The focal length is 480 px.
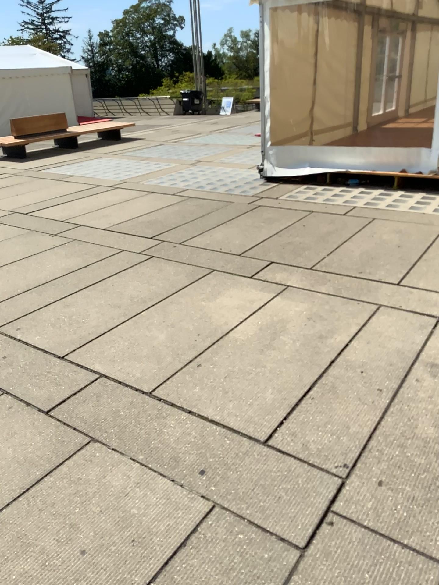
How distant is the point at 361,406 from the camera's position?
8.21 feet

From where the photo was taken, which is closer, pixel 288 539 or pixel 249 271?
pixel 288 539

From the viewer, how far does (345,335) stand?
3.18 metres

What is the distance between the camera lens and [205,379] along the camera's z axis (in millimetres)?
2814

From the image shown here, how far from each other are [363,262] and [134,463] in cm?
292

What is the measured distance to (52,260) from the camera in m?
4.71

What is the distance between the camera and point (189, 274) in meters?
4.28

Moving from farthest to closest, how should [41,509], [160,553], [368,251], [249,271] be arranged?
[368,251] > [249,271] > [41,509] > [160,553]

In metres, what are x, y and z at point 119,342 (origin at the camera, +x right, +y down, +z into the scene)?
(-0.67, 0.38, 3.25)

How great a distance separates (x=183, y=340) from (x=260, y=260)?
1528mm

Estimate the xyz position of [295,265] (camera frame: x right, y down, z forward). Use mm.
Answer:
(690, -190, 4375)

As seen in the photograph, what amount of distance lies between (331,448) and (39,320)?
235cm

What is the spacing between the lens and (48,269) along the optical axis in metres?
4.48

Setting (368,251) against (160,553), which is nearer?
(160,553)

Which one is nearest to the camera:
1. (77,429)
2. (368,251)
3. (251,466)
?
(251,466)

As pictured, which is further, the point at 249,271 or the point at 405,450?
the point at 249,271

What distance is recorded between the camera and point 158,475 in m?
2.14

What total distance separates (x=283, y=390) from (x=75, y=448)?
1115 millimetres

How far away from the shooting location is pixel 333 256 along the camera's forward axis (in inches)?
179

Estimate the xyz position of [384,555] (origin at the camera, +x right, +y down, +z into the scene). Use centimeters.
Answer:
(59, 97, 174)

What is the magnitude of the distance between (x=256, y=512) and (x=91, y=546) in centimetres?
64

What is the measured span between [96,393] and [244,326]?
1121 mm

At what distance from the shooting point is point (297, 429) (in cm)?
236
